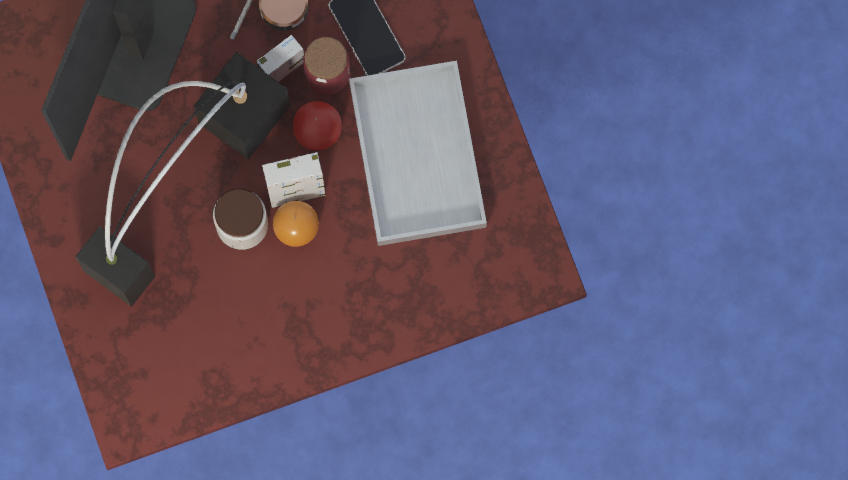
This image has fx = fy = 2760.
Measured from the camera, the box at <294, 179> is 15.0 feet away.
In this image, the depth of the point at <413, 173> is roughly 15.6 feet.
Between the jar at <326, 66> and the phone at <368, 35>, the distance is 0.5 feet.
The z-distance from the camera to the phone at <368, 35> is 15.7 feet.
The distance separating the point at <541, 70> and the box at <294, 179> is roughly 3.4 feet.
